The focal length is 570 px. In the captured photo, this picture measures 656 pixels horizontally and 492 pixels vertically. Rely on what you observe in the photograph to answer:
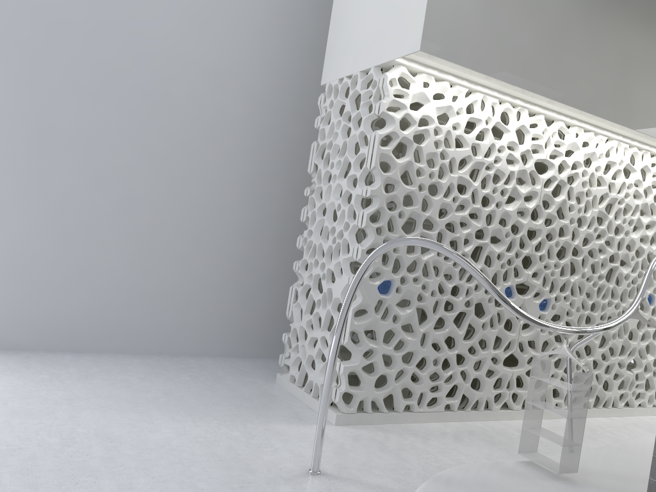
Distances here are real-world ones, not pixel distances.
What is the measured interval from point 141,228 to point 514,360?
464cm

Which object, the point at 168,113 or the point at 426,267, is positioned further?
the point at 168,113

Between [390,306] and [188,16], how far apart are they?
12.6 feet

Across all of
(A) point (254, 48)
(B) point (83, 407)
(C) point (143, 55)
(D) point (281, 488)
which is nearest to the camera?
(D) point (281, 488)

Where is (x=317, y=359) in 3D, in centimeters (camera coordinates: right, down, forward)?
(-10, 104, 524)

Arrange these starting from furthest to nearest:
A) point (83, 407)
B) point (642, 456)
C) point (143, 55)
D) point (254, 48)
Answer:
point (254, 48)
point (143, 55)
point (642, 456)
point (83, 407)

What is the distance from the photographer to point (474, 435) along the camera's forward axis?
5.11 meters

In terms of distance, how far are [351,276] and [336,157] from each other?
47.7 inches

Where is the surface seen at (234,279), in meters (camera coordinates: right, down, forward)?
(-1.09, 0.39, 6.67)

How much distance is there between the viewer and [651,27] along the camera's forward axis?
575 centimetres

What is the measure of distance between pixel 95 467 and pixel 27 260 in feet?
9.81

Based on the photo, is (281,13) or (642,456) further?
(281,13)

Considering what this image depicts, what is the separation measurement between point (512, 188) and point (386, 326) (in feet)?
6.23

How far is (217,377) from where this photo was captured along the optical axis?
18.9 feet

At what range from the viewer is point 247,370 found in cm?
621

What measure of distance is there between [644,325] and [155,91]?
6.24m

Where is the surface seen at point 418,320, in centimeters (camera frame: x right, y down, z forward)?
(87, 72, 548)

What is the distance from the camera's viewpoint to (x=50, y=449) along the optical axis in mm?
3531

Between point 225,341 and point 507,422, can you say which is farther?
point 225,341

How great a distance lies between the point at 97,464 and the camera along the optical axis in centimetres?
343

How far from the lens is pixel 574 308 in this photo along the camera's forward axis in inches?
242

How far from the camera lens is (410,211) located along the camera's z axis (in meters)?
4.99

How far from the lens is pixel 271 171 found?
267 inches
